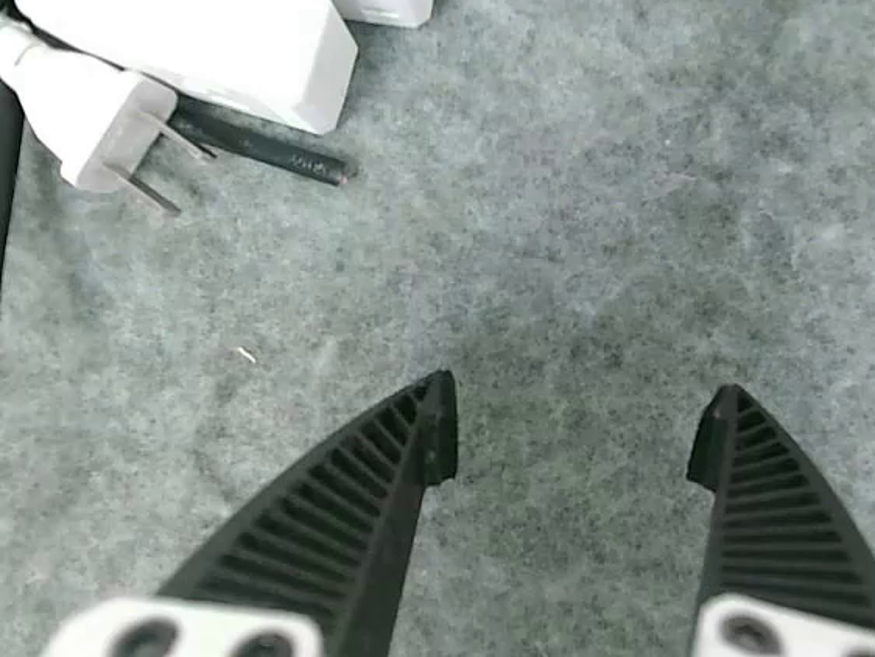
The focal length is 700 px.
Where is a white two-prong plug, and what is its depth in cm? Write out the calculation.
Position in the image: (98, 115)
Opposite edges: (64, 176), (111, 66)
Apparent size = √((111 − 64)² + (176 − 66)²) = 120 px
Real size ≈ 2.2 cm
Depth = focal length × real size ÷ apparent size = 700 × 2.2 ÷ 120 = 12.8 cm
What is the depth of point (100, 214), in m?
0.14
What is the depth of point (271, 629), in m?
0.07
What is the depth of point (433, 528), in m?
0.13
